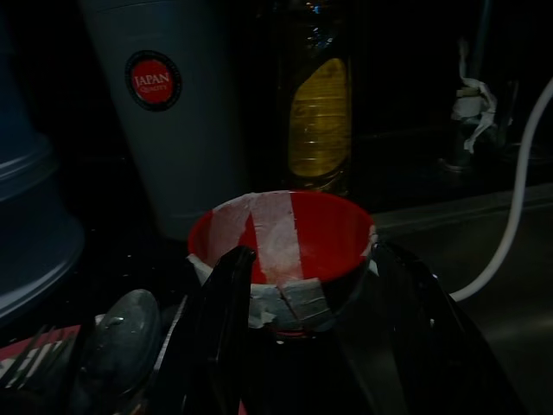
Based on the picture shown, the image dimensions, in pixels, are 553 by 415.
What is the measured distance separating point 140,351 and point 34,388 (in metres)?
0.06

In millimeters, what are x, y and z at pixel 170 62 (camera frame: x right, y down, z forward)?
(-90, -119, 289)

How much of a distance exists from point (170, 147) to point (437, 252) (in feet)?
1.13

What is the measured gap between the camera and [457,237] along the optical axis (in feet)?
1.47

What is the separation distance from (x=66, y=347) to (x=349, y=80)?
1.184ft

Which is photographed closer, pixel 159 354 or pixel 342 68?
pixel 159 354

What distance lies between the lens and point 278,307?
195 millimetres

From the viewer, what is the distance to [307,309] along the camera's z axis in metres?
0.20

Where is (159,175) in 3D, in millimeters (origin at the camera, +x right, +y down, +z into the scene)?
(-115, -30, 338)

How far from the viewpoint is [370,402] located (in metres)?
0.21

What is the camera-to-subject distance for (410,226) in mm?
433

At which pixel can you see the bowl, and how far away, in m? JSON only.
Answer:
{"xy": [285, 238], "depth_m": 0.309}

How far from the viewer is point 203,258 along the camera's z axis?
0.823ft

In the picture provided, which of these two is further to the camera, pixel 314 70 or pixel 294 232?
pixel 314 70

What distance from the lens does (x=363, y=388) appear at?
21.4 centimetres

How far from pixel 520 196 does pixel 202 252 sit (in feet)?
1.32

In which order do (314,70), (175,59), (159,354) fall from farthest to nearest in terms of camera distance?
(314,70), (175,59), (159,354)

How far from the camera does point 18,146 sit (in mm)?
285
